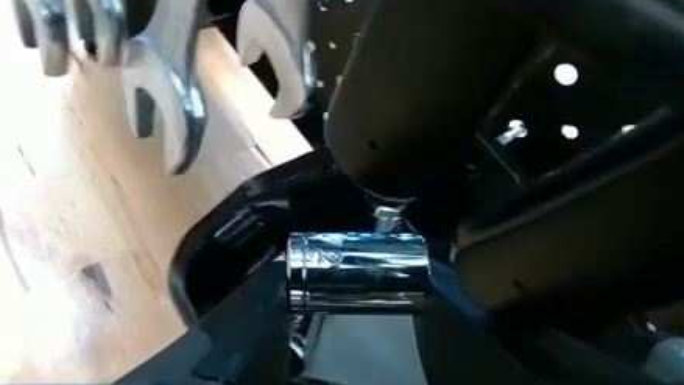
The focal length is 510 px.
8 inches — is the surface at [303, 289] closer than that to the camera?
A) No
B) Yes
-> B
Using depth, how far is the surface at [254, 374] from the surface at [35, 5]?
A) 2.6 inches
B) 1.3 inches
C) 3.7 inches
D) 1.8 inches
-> C
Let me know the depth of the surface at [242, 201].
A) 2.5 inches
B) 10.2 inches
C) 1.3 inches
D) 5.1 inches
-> D
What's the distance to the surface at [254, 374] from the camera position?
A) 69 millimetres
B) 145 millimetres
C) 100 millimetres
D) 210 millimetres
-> A
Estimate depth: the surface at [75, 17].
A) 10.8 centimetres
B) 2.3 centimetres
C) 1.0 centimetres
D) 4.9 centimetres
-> A
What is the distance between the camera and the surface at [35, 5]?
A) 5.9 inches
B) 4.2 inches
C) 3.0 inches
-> B
